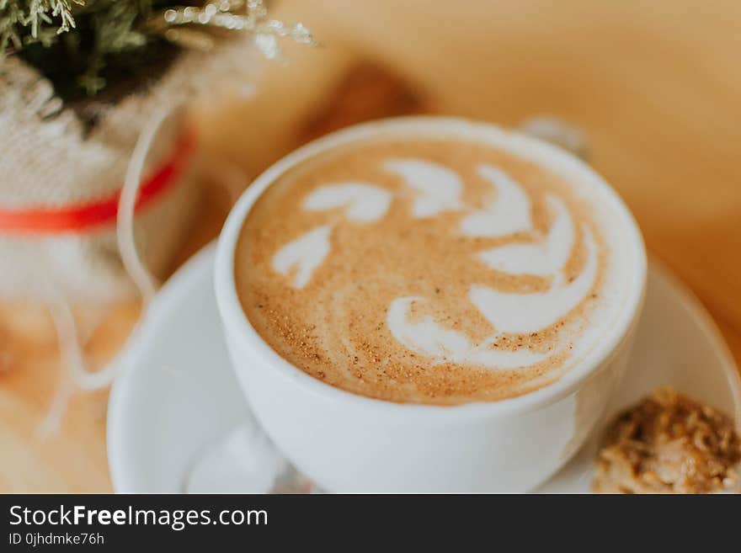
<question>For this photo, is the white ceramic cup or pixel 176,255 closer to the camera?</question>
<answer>the white ceramic cup</answer>
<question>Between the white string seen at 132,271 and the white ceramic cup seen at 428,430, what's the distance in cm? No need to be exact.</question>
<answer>approximately 12 centimeters</answer>
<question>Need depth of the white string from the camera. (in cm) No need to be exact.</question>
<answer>approximately 36 centimeters</answer>
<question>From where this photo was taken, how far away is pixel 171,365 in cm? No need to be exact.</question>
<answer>approximately 35 centimeters</answer>
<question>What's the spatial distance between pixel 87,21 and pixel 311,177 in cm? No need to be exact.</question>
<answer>approximately 7 centimeters</answer>
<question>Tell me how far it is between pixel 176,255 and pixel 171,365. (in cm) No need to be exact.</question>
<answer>approximately 6 centimeters</answer>
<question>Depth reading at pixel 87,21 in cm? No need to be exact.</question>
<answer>approximately 34 centimeters</answer>
